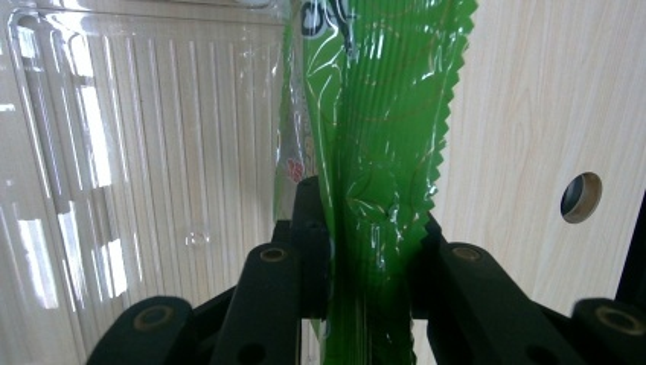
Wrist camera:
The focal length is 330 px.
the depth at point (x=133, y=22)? 170 mm
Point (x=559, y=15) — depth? 242 mm
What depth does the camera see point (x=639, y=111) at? 290 mm
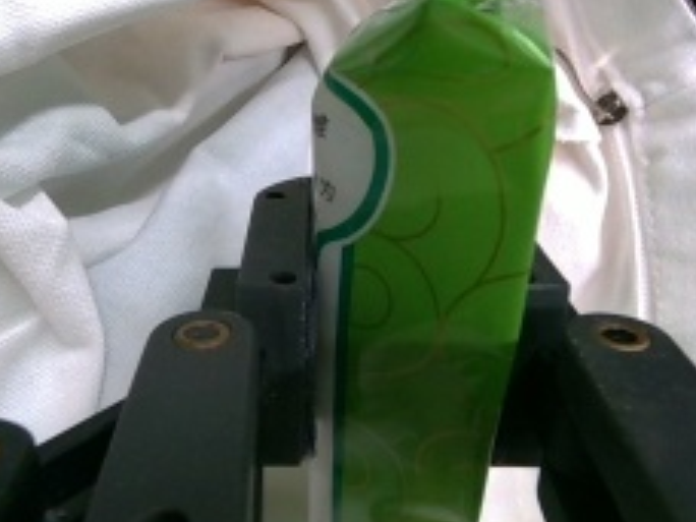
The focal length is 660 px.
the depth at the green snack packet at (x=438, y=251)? 71 mm
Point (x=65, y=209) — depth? 141 mm
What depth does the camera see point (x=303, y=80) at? 199 mm
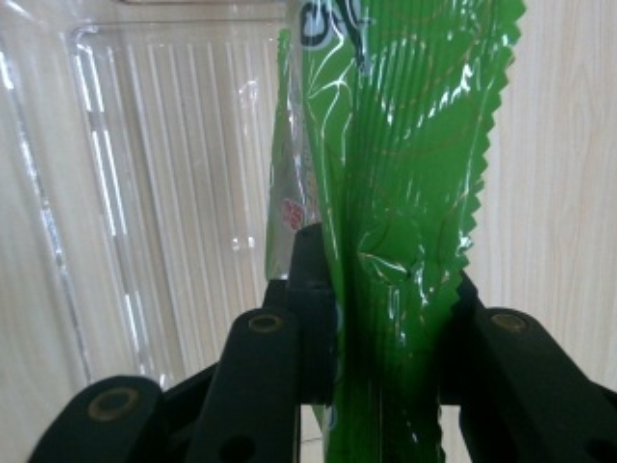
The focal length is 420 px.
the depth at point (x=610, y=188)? 307 mm
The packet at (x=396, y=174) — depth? 68 mm
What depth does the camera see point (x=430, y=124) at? 66 mm
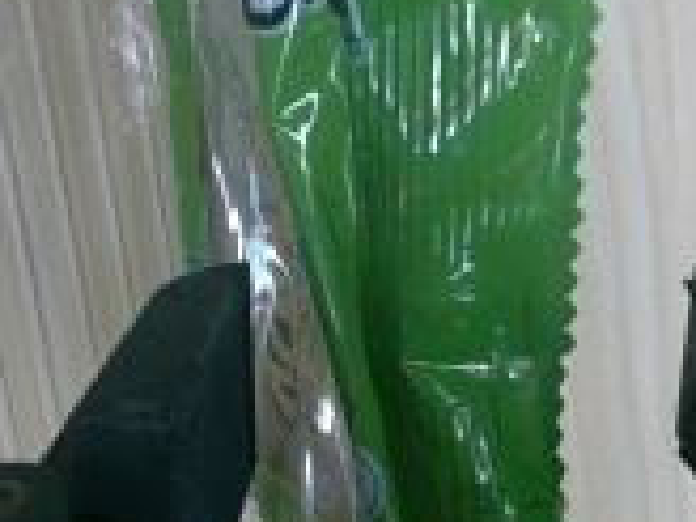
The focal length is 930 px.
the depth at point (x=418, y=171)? 82 mm
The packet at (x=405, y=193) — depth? 83 mm
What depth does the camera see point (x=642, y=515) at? 271 mm
